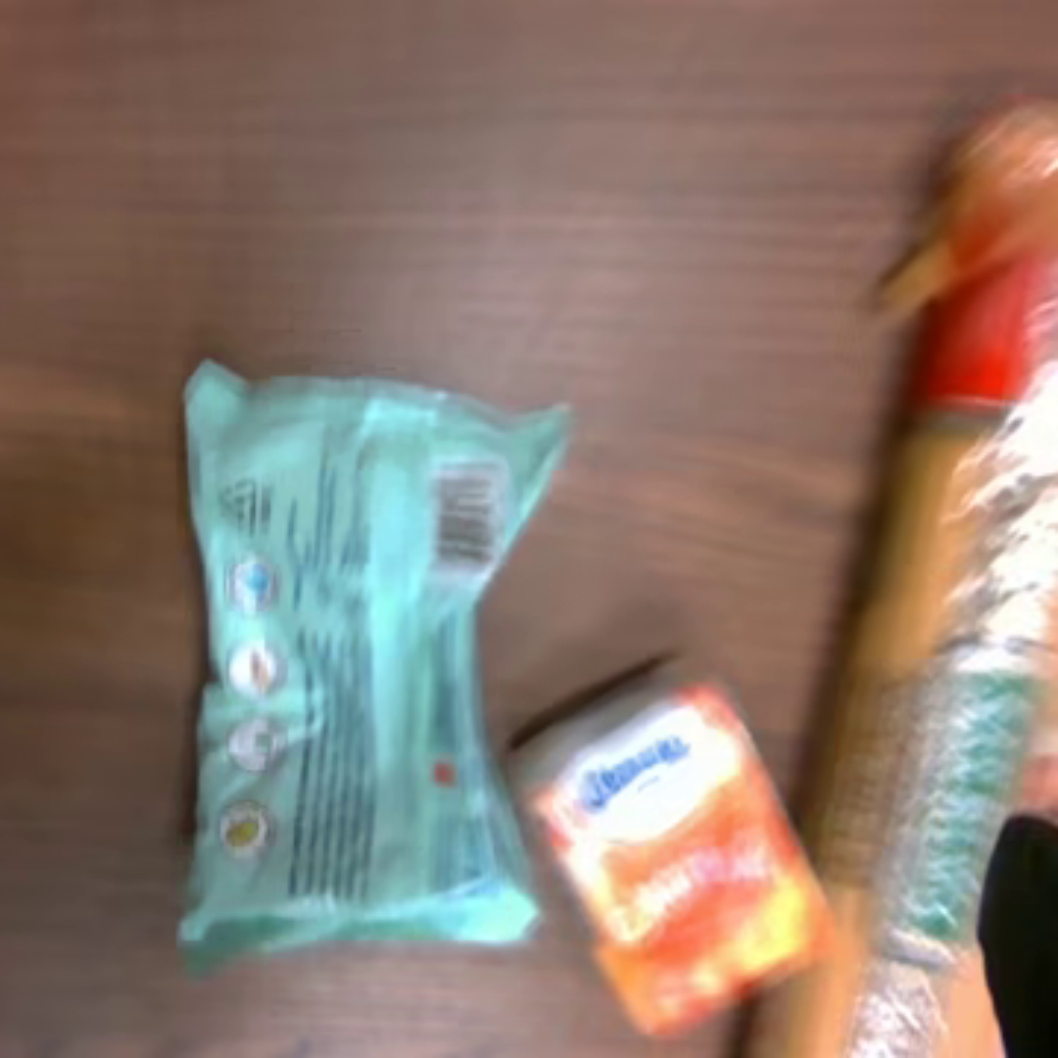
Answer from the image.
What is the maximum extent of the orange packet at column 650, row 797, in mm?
78 mm

